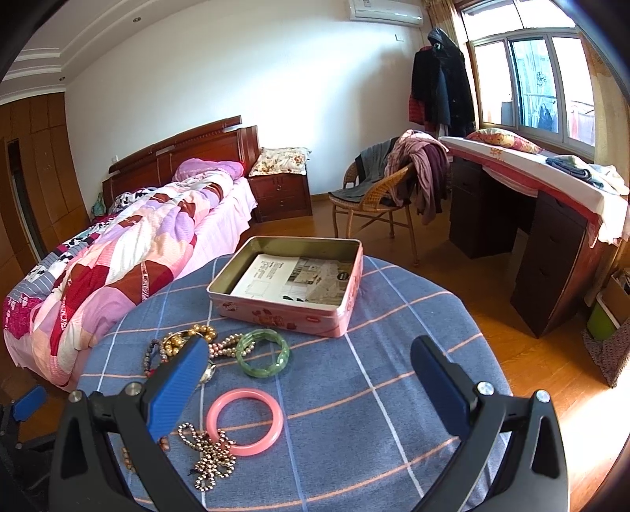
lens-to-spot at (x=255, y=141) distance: 2.00 m
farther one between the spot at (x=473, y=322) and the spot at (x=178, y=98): the spot at (x=178, y=98)
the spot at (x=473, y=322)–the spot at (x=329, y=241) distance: 0.25 m
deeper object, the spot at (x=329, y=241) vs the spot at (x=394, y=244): the spot at (x=394, y=244)
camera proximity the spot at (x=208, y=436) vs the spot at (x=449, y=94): the spot at (x=208, y=436)
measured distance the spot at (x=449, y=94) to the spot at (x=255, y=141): 1.81 m
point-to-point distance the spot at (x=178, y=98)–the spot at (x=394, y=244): 2.58 m
